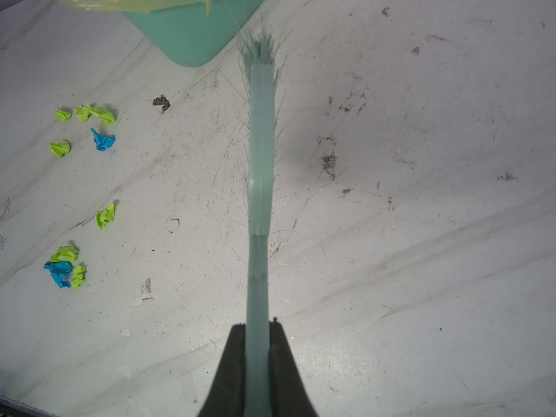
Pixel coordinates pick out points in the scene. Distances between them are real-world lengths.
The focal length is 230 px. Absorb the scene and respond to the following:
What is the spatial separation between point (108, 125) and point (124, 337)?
29.9 cm

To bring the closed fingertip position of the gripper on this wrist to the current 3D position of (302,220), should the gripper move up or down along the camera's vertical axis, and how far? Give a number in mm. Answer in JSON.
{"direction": "up", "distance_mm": 35}

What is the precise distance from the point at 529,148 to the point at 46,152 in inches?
25.68

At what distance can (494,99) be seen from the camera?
0.797ft

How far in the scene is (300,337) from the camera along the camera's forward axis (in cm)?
26.1

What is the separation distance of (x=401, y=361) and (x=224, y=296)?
190 mm

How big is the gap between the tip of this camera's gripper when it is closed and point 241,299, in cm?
19.3

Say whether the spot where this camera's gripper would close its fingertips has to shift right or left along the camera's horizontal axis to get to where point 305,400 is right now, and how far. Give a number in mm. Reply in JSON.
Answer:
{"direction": "right", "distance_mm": 18}

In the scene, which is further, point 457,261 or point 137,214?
point 137,214

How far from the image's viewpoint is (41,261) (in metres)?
0.355

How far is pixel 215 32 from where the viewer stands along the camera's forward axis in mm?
275

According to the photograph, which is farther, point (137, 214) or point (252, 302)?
point (137, 214)

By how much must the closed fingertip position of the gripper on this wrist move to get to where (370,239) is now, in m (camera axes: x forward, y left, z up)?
(0.160, -0.105, 0.018)

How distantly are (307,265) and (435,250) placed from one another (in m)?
0.122

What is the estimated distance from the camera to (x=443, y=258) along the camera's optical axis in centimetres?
24.1

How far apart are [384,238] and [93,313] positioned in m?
0.404

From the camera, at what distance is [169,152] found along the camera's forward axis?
0.317 m

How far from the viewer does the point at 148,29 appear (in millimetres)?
246

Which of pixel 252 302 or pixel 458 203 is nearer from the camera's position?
pixel 252 302

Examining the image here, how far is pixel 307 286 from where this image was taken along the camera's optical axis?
0.264 m

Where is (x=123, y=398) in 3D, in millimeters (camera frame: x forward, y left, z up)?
(301, 208, -238)

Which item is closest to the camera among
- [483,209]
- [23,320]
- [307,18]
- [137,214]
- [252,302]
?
[252,302]

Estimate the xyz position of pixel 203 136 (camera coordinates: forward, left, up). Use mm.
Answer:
(307, 102, 91)

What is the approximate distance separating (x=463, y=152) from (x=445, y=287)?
123 millimetres

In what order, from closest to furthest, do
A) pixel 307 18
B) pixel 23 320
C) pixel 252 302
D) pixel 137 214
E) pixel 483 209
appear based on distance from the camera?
pixel 252 302 < pixel 483 209 < pixel 307 18 < pixel 137 214 < pixel 23 320

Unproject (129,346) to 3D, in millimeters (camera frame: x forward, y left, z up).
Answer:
(306, 204, -177)

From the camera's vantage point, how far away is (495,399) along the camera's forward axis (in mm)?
225
